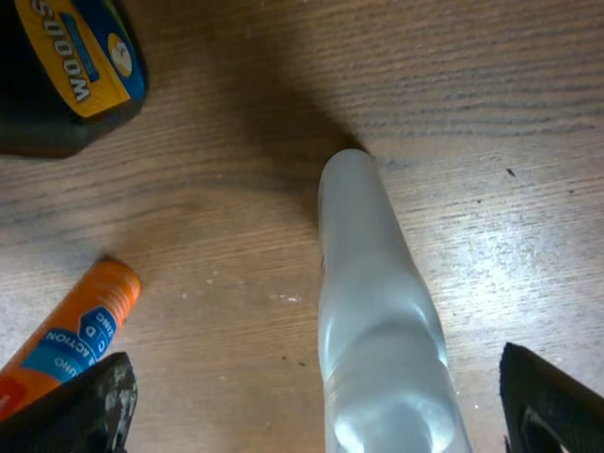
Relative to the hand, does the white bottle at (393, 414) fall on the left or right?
Right
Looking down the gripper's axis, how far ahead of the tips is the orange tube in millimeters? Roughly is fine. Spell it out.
Fifty millimetres
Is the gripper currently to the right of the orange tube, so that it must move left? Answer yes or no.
Yes
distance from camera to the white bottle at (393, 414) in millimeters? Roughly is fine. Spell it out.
Seventy-nine millimetres
